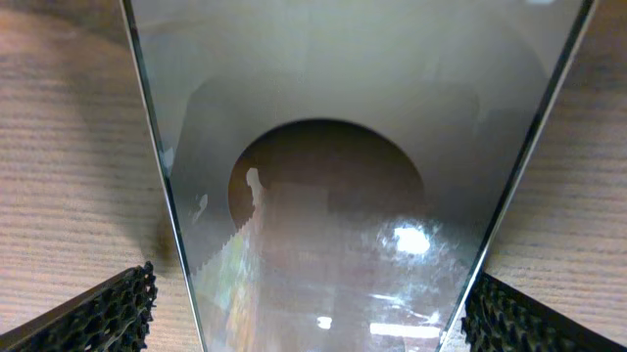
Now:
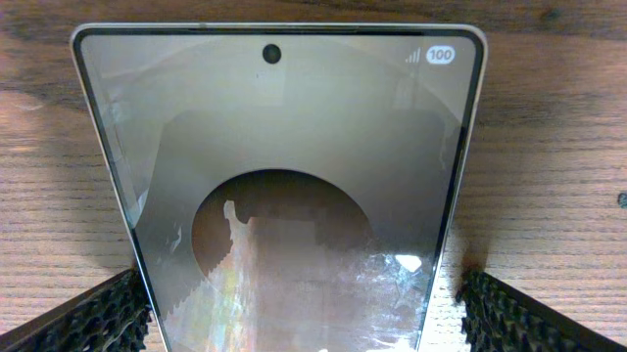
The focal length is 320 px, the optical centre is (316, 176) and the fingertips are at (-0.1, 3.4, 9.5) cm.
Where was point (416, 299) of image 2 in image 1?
[460, 272]
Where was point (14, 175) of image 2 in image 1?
[44, 111]
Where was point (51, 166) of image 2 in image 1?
[81, 104]
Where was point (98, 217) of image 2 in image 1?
[128, 163]
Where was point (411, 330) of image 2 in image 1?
[448, 304]
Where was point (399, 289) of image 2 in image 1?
[442, 261]
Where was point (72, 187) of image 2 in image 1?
[103, 128]
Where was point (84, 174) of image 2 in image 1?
[116, 114]
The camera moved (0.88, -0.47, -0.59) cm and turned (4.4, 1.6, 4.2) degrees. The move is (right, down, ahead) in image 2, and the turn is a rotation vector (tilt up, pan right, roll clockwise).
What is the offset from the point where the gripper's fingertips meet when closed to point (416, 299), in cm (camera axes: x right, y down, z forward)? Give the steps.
Match in image 1: (460, 272)
Lens distortion: small
Corrected for the turn = (460, 272) rotated by (-4.4, -1.6, -4.2) degrees = (460, 287)
Parallax in x = 460 - 416 = 44 px
Pixels from centre = 460 - 316 = 144 px
Depth = (focal length · move right - pixels from centre · move ahead) / parallax = (320 · 0.88 - 144 · (-0.59)) / 44 = (281.6 - (-84.96)) / 44 = 366.56 / 44 = 8.3 cm
Right of the camera = (x - centre x) · depth / focal length = (416 - 316) · 8.3 / 320 = 2.6 cm
Down from the camera = (y - centre y) · depth / focal length = (299 - 176) · 8.3 / 320 = 3.2 cm
From the fingertips = (right, down, depth) - fingertips = (2.6, 3.2, 8.3) - (-0.1, 3.4, 9.5) = (2.7, -0.2, -1.2) cm
Would closing now pinch that exact spot? maybe
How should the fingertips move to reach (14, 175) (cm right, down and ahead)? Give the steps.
Match in image 1: (44, 111)
Lens distortion: small
Corrected for the turn = (44, 111) rotated by (-4.4, -1.6, -4.2) degrees = (28, 156)
Parallax in y = 156 - 175 = -19 px
Pixels from centre = 156 - 176 = -20 px
Depth = (focal length · move down - pixels from centre · move ahead) / parallax = (320 · (-0.47) - (-20) · (-0.59)) / (-19) = (-150.4 - 11.8) / (-19) = -162.2 / (-19) = 8.5 cm
Right of the camera ≈ -8.2 cm
Down from the camera ≈ 0.0 cm
From the fingertips = (right, down, depth) - fingertips = (-8.2, 0.0, 8.5) - (-0.1, 3.4, 9.5) = (-8.1, -3.4, -1.0) cm
Would closing now pinch that exact spot? no
